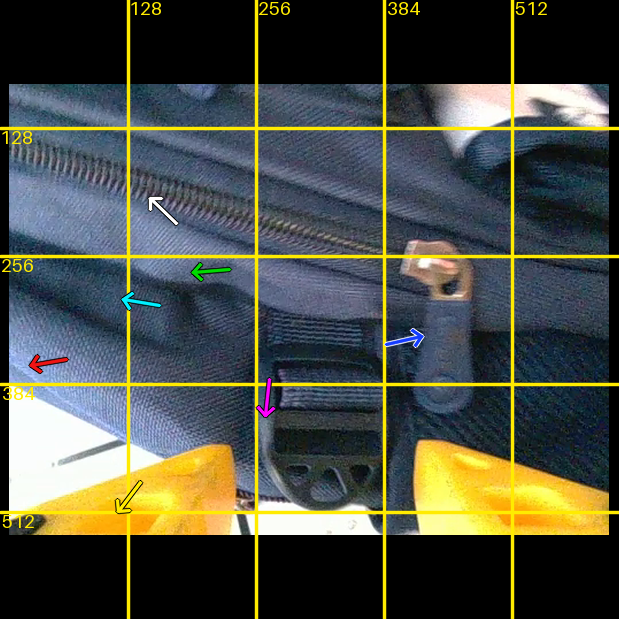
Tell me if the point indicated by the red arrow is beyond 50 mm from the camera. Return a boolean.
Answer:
true
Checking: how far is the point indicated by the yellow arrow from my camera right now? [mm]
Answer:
about 72 mm
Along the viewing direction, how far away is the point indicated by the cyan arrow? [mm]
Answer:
about 115 mm
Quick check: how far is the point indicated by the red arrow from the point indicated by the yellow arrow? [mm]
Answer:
about 54 mm
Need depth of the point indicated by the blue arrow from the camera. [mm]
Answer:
about 115 mm
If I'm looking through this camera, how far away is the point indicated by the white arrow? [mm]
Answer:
about 98 mm
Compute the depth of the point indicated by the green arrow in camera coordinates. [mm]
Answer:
about 109 mm
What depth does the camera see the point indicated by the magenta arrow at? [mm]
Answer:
about 106 mm
